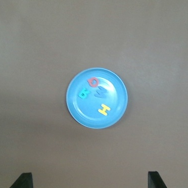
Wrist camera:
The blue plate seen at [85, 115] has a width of 200 millimetres.
